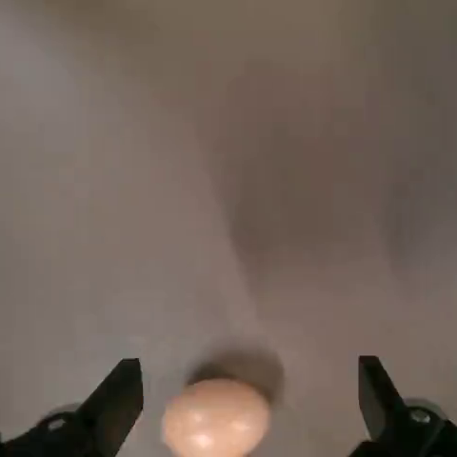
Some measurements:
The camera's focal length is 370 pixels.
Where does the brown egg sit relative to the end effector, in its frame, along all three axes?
1.9 cm to the left, then 4.6 cm down, then 3.0 cm forward

